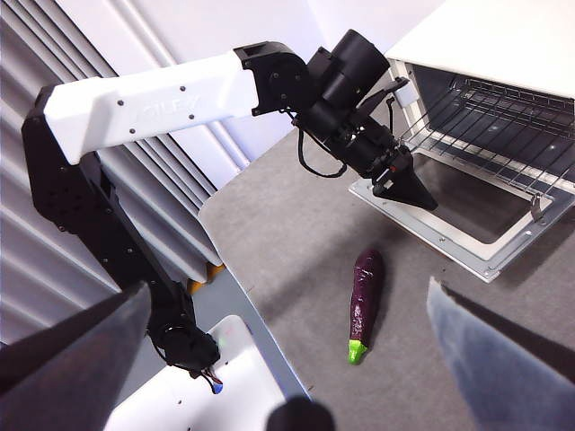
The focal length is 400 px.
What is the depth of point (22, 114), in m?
1.258
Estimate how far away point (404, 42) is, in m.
0.608
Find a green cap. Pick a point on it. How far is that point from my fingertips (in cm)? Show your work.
Where the fingertips would meet: pixel (294, 292), depth ≈ 13.4 cm
Green cap: pixel (358, 349), depth ≈ 53.5 cm
Ahead = object depth − fingertip depth = 53.5 − 13.4 = 40.1 cm
Right of the fingertips ≈ 8.4 cm
Down from the fingertips ≈ 15.3 cm
Total distance = √(ahead² + right² + down²) = √(40.1² + 8.4² + 15.3²) = 43.7 cm
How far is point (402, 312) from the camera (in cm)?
55.9
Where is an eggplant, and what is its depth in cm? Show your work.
Position in the image: (368, 269)
Edges: (360, 359), (371, 249)
Span in the image = √((371 − 360)² + (359 − 249)²) = 111 px
Actual span ≈ 15.7 cm
Depth = focal length × actual span ÷ span in the image = 400 × 15.7 ÷ 111 = 56.6 cm
